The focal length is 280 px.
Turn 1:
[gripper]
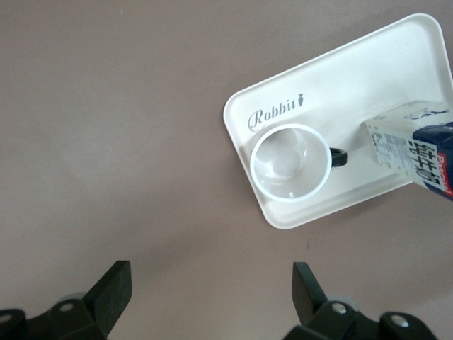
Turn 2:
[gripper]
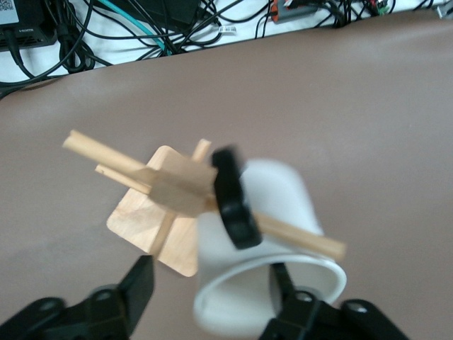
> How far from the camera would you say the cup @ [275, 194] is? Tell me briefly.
The picture puts the cup @ [275, 194] at a depth of 6.9in.
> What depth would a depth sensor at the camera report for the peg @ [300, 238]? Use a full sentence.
From where the picture was taken, the peg @ [300, 238] is about 5.6in away.
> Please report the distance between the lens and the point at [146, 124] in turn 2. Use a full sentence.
The range from the camera to the point at [146, 124] in turn 2 is 18.4in.
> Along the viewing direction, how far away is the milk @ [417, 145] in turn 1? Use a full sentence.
Relative to the camera, the milk @ [417, 145] in turn 1 sits at a depth of 11.2in.
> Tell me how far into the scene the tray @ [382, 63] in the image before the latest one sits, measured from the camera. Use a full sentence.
Measured from the camera, the tray @ [382, 63] in the image before the latest one is 14.7in away.
